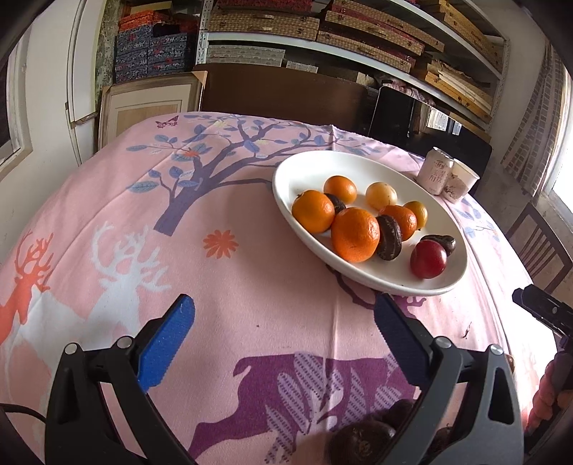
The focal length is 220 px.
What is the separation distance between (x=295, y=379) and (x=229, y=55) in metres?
1.244

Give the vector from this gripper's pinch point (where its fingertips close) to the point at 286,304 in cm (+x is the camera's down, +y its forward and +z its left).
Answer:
(1.8, 3.1, -0.2)

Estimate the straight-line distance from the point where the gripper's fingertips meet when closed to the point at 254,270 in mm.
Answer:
54

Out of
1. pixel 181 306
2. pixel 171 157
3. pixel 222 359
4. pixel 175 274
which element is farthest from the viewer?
pixel 171 157

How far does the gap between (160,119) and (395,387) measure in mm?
632

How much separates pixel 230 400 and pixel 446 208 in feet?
1.491

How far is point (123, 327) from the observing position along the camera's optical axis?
0.385 feet

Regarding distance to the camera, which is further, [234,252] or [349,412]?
[234,252]

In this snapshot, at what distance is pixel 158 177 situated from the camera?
0.821ft

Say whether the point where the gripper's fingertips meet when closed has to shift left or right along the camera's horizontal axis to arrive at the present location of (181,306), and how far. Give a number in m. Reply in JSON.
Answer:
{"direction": "left", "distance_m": 0.049}

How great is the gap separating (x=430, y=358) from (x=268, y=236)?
172 mm

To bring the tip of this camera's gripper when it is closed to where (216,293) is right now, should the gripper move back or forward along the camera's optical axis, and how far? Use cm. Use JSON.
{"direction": "forward", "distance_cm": 2.7}

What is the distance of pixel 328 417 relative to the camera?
103mm

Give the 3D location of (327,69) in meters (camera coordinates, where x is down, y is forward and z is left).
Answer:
(-0.926, 0.959, -0.244)

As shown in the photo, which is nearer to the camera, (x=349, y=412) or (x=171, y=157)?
(x=349, y=412)

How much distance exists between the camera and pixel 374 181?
318 mm

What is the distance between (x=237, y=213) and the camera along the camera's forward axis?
22.5cm

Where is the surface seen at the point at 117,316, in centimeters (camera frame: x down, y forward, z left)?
(6.0, 12.1, 12.3)

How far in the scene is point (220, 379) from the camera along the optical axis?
0.369 ft

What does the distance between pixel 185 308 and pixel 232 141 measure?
0.333 m

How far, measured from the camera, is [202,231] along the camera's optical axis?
19.9 cm

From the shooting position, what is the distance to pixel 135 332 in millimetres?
119

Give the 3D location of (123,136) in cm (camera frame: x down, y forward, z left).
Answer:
(-20.6, 33.3, 33.1)

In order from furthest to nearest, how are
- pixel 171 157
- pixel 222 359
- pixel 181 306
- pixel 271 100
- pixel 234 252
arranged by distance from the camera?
1. pixel 271 100
2. pixel 171 157
3. pixel 234 252
4. pixel 222 359
5. pixel 181 306

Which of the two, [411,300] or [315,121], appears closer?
[411,300]

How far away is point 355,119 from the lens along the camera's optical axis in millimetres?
986

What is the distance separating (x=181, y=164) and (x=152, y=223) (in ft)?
0.423
